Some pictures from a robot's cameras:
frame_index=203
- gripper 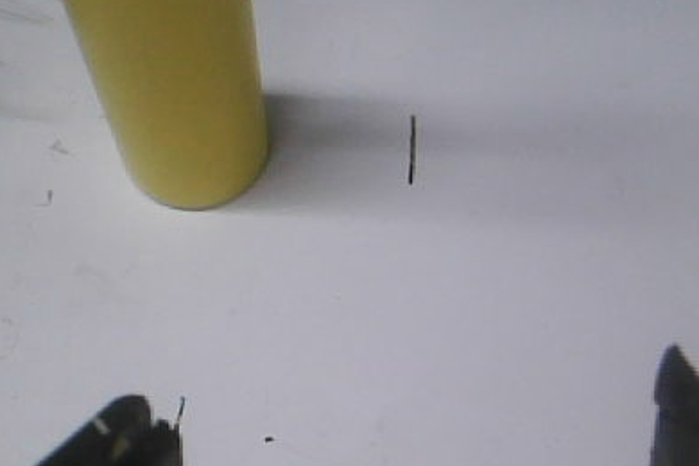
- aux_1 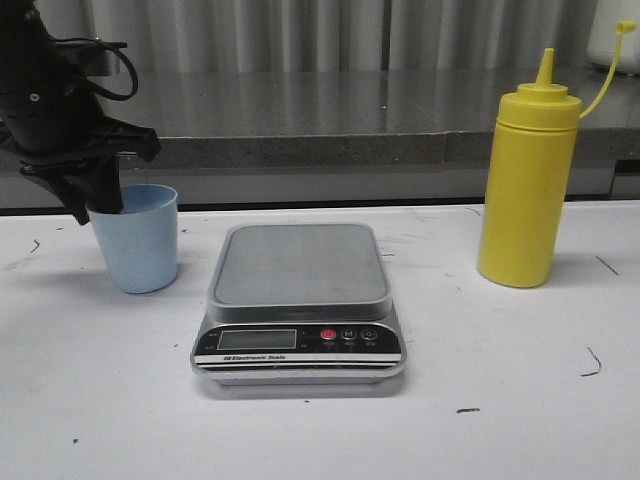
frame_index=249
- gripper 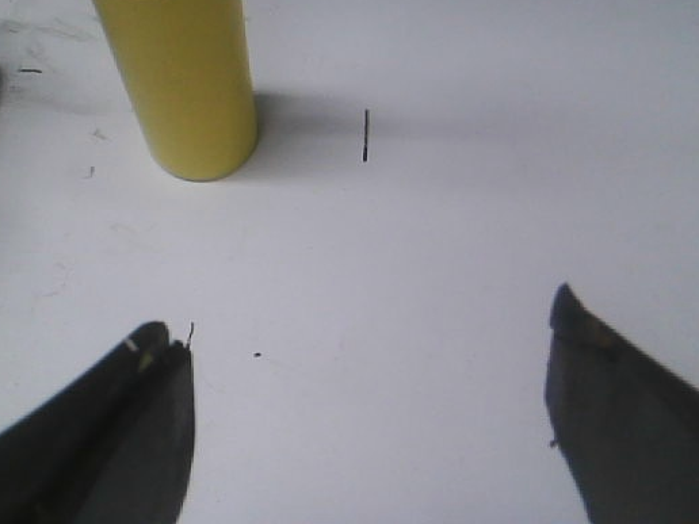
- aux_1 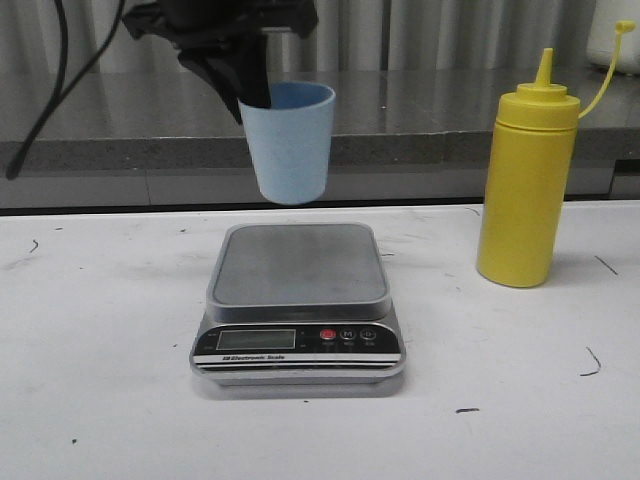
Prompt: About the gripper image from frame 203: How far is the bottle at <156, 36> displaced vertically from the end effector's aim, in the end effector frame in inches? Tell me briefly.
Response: Should be 1.0 inches up.

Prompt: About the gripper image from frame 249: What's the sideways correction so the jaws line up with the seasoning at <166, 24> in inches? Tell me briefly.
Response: It comes to 3.0 inches to the left.

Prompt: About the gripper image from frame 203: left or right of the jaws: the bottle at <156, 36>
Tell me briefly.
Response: Looks like left.

